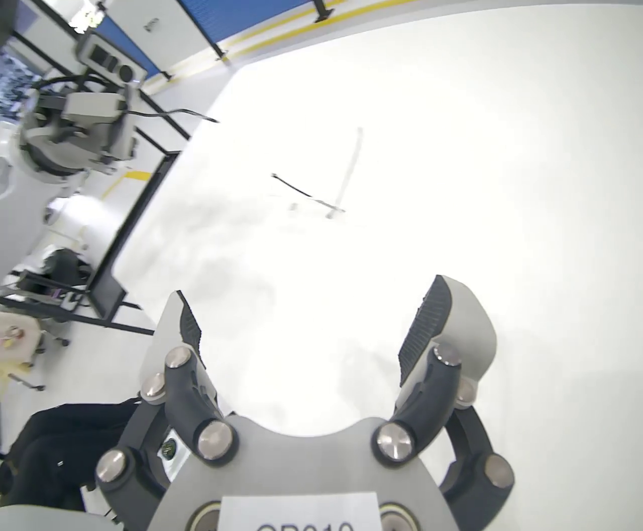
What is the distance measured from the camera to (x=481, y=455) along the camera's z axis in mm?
64

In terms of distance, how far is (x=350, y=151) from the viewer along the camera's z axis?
0.322 meters

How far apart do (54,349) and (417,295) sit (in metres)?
2.727

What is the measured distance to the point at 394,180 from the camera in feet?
0.902

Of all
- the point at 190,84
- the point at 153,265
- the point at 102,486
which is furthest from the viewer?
the point at 190,84

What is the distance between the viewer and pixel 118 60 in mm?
240

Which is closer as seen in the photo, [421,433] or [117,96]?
[421,433]

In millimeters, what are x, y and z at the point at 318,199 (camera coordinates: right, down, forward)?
(3, -74, 315)

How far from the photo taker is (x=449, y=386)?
69 mm

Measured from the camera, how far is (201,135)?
0.532 metres

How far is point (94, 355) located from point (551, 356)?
2.147 m

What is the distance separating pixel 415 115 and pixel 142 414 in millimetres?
363

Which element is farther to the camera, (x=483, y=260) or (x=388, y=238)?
(x=388, y=238)

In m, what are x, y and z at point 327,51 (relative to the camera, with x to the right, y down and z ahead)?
(0.022, -0.387, 0.446)

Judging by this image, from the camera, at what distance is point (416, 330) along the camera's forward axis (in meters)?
0.093

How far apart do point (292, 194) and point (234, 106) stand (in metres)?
0.330

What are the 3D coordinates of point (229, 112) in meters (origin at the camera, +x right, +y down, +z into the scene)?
(-0.183, -0.309, 0.517)

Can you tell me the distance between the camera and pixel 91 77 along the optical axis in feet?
0.771

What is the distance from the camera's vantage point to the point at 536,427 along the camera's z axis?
0.149 m

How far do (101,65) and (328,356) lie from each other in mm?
370

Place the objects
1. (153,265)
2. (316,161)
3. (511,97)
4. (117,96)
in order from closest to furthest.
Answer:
(117,96)
(511,97)
(316,161)
(153,265)

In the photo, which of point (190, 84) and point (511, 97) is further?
point (190, 84)

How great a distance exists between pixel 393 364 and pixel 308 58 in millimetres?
548
